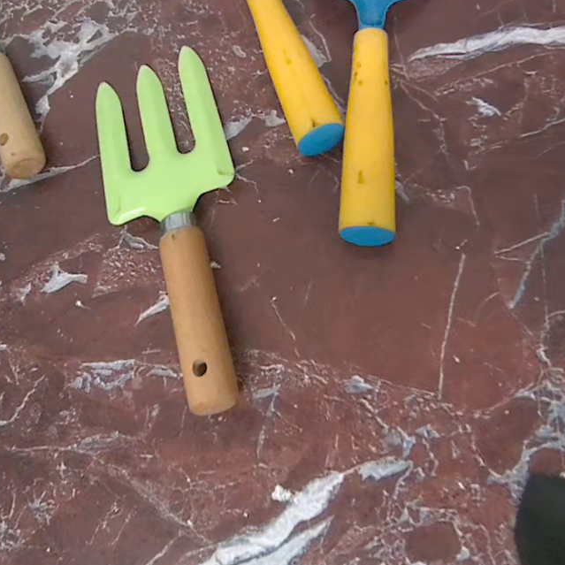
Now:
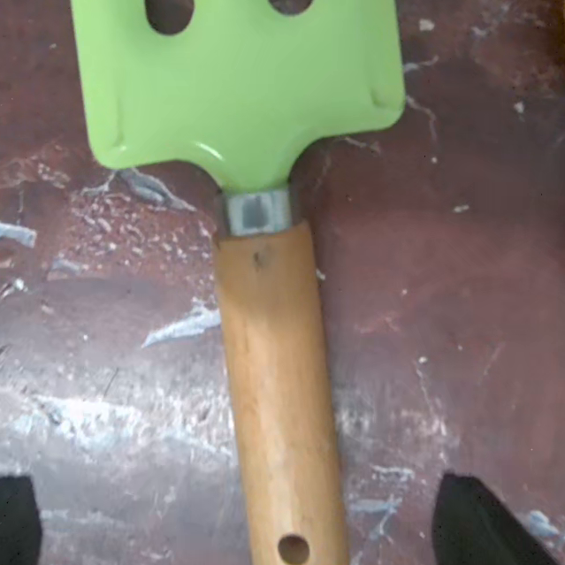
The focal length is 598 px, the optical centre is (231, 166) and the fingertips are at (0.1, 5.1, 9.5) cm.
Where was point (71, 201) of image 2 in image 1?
[103, 257]
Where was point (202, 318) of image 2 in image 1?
[164, 300]
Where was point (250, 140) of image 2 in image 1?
[171, 200]
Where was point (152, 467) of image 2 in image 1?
[145, 394]
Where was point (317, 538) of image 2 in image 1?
[211, 360]
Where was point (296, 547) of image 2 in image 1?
[201, 367]
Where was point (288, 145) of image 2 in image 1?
[187, 198]
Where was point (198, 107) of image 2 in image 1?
[150, 193]
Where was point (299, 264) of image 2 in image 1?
[194, 239]
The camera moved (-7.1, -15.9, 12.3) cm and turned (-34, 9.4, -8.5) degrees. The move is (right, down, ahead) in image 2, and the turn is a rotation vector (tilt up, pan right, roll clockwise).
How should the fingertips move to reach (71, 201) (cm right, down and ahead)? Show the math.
Same point in image 1: (103, 257)
Lens distortion: small
Corrected for the turn = (103, 257) rotated by (34, -9.4, 8.5) degrees = (-12, -156)
Disparity in y = -156 - 201 = -357 px
Pixels from centre = -156 - 166 = -322 px
Depth = (focal length * move down - pixels from centre * move ahead) / disparity = (598 * (-15.9) - (-322) * 12.3) / (-357) = (-9508.2 - (-3960.6)) / (-357) = -5547.6 / (-357) = 15.5 cm
Right of the camera = (x - centre x) * depth / focal length = (71 - 231) * 15.5 / 598 = -4.1 cm
Down from the camera = (y - centre y) * depth / focal length = (201 - 166) * 15.5 / 598 = 0.9 cm
From the fingertips = (right, down, depth) - fingertips = (-4.1, 0.9, 15.5) - (0.1, 5.1, 9.5) = (-4.2, -4.2, 6.0) cm
Between the fingers? no
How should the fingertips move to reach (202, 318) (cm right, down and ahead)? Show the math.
Same point in image 1: (164, 300)
Lens distortion: small
Corrected for the turn = (164, 300) rotated by (34, -9.4, 8.5) degrees = (60, -90)
Disparity in y = -90 - 318 = -408 px
Pixels from centre = -90 - 166 = -256 px
Depth = (focal length * move down - pixels from centre * move ahead) / disparity = (598 * (-15.9) - (-256) * 12.3) / (-408) = (-9508.2 - (-3148.8)) / (-408) = -6359.4 / (-408) = 15.6 cm
Right of the camera: about -0.7 cm
Down from the camera: about 3.7 cm
From the fingertips = (right, down, depth) - fingertips = (-0.7, 3.7, 15.6) - (0.1, 5.1, 9.5) = (-0.8, -1.4, 6.1) cm
Between the fingers? no
